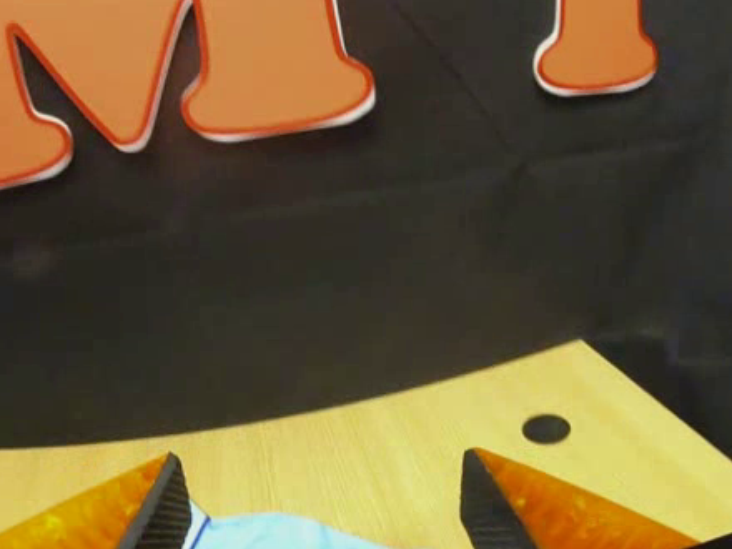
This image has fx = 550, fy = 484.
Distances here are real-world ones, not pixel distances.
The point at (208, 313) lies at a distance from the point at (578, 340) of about 449 millimeters.
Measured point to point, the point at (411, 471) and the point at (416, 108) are 370 millimeters apart.
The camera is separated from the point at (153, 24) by 310 millimeters.
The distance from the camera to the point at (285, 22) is 343 millimeters.
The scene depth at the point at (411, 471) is 475 millimeters.
